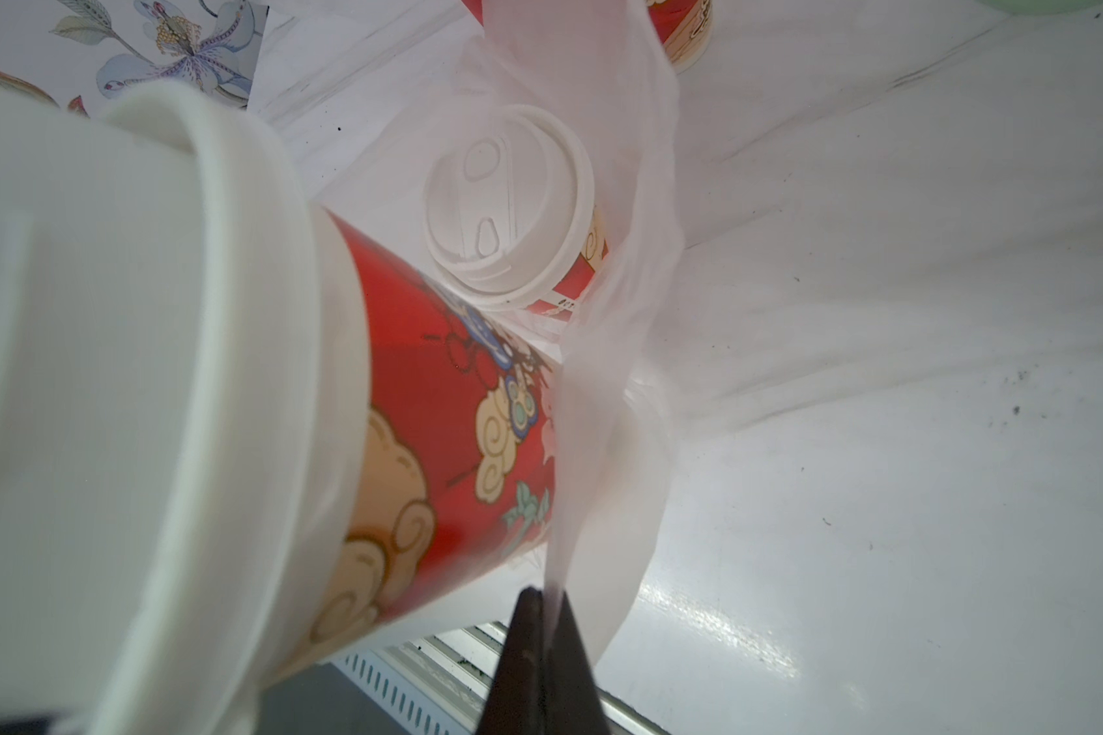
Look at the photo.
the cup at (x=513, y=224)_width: 7.9 cm.
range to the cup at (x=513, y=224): 18.3 cm.
